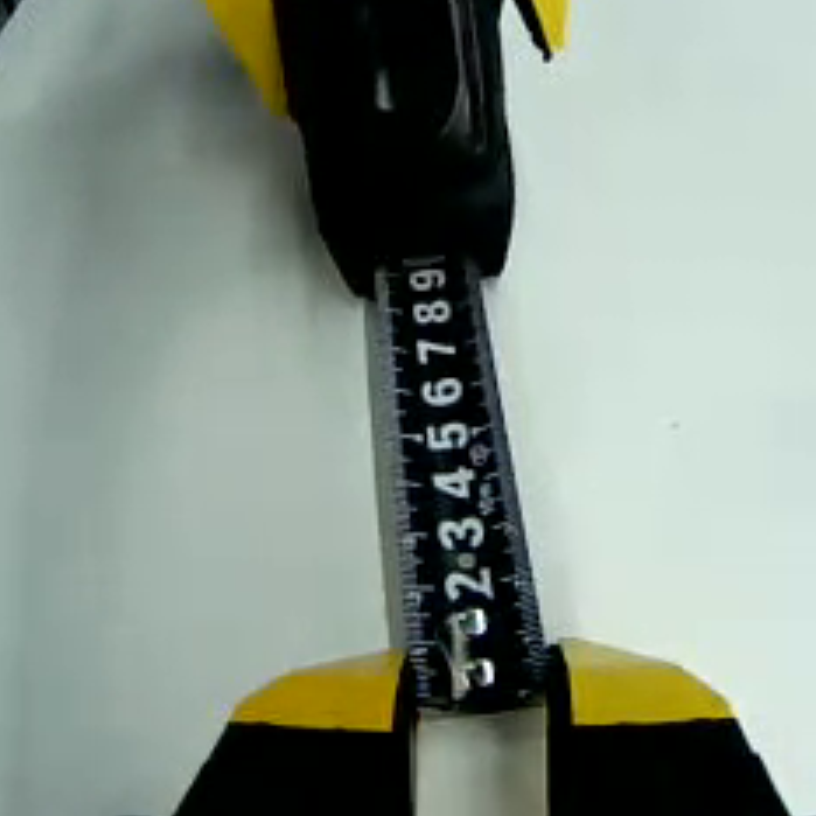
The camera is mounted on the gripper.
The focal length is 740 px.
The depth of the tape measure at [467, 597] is 0.12 m.
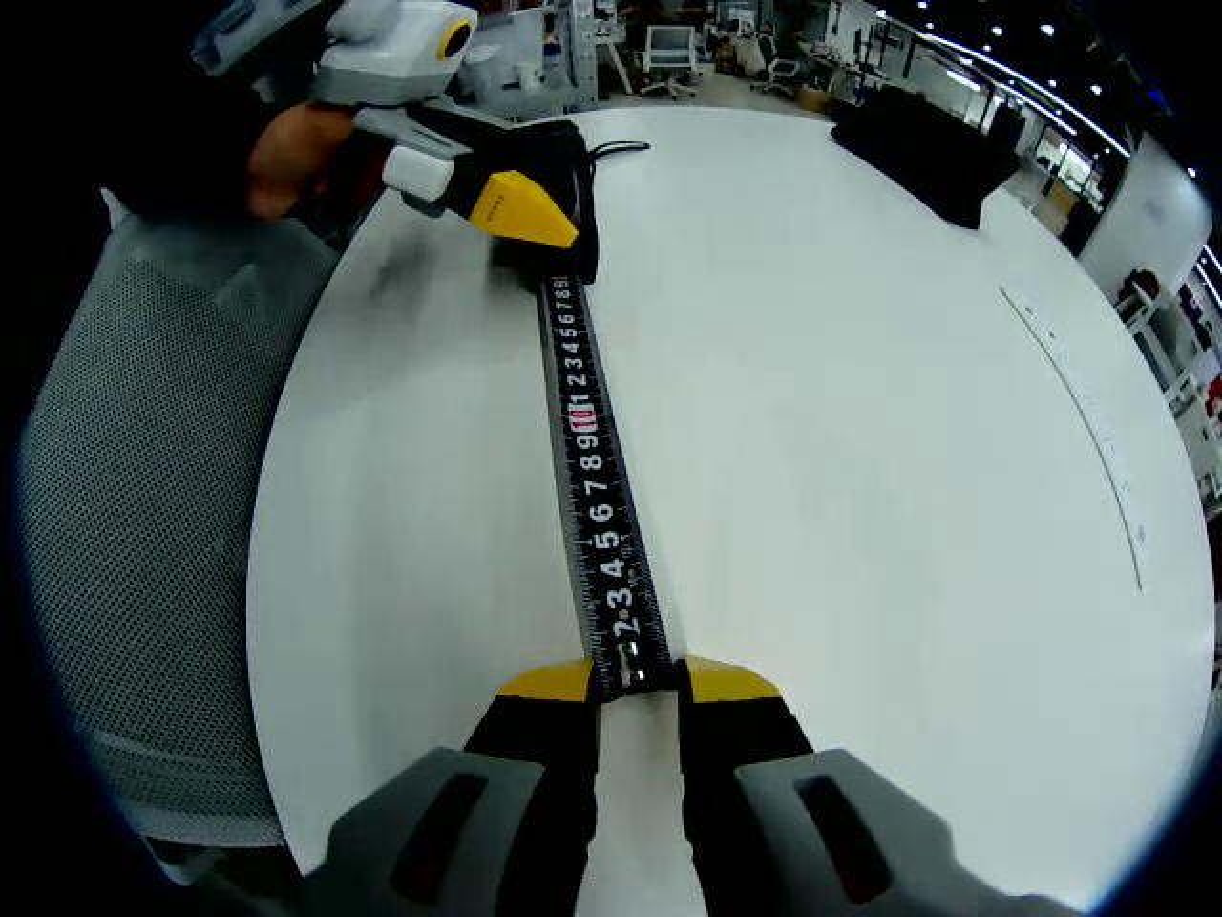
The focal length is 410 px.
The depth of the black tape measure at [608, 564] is 0.13 m.
